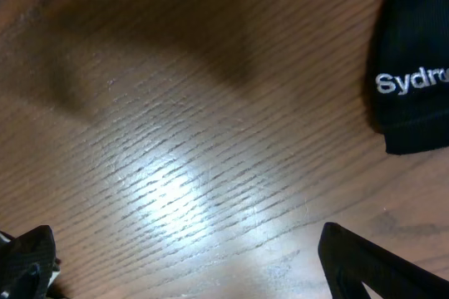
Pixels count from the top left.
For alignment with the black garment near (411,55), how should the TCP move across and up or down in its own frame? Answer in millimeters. Right: 99 millimeters / up: 60 millimeters.
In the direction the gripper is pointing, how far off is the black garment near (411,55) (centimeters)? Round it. ~5 centimeters.
